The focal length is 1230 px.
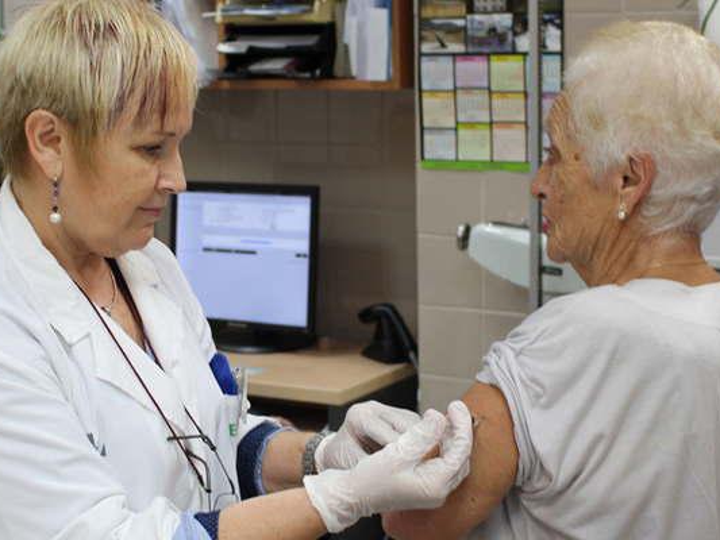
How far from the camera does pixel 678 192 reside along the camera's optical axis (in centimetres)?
155

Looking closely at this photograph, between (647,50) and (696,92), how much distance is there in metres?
0.08

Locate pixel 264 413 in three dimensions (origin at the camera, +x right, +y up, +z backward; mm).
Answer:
(-262, -393, -3352)

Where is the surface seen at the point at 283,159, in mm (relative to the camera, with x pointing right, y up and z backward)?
(-232, 332, -3708)

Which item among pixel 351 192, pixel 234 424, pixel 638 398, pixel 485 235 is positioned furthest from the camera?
pixel 351 192

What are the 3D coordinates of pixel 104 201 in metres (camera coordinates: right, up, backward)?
(-0.33, 0.09, -1.59)

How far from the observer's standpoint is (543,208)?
69.9 inches

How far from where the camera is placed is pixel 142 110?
1.56m

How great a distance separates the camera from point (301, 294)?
3400mm

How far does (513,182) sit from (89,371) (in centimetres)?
167

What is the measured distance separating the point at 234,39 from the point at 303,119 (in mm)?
383

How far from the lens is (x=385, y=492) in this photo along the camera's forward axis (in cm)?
156

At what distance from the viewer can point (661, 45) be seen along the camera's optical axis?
154 cm

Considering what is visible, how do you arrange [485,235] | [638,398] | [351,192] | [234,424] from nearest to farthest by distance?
[638,398]
[234,424]
[485,235]
[351,192]

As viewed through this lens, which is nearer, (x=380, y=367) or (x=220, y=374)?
(x=220, y=374)

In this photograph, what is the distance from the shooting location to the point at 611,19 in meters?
2.82

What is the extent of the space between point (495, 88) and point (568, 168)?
1491 mm

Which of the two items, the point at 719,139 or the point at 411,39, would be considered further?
the point at 411,39

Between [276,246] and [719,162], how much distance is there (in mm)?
2017

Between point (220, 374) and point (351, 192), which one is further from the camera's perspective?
point (351, 192)

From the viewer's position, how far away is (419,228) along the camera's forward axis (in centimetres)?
318

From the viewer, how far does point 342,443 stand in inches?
71.6

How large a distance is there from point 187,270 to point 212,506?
1.82m
